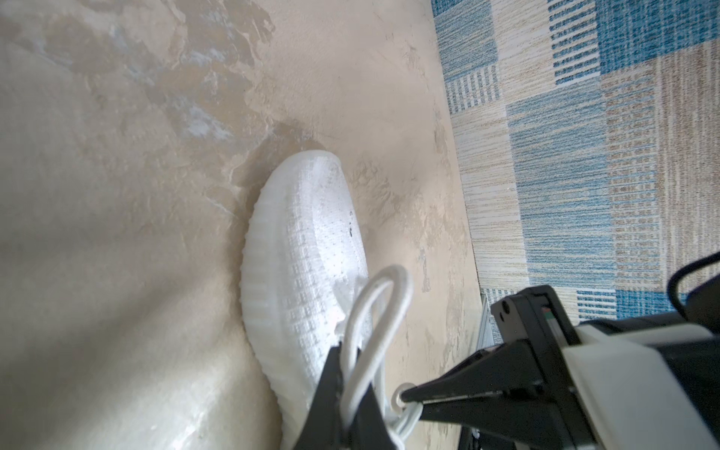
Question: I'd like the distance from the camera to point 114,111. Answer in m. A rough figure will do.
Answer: 0.10

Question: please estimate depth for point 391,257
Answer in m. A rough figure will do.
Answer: 0.27

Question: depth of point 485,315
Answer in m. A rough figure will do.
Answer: 0.65

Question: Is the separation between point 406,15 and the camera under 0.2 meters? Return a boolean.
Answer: False

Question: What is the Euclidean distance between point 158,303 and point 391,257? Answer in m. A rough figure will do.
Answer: 0.21

